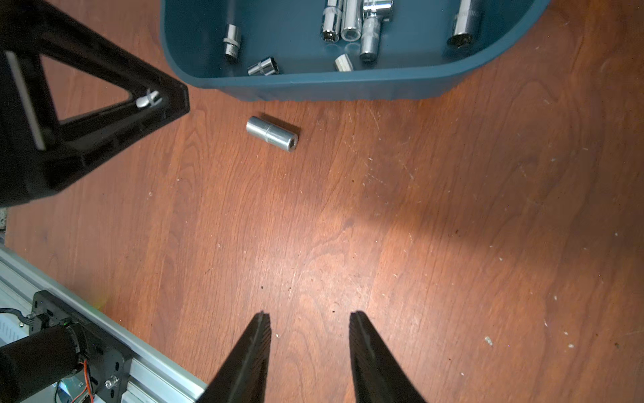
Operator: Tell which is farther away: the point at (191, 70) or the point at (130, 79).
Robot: The farther one is the point at (191, 70).
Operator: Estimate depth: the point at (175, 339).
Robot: 26.1 cm, roughly.
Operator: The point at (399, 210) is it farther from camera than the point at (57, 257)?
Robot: No.
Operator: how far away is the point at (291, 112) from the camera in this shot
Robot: 21.1 cm from the camera.
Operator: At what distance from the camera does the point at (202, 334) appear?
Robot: I'd say 24.8 cm.
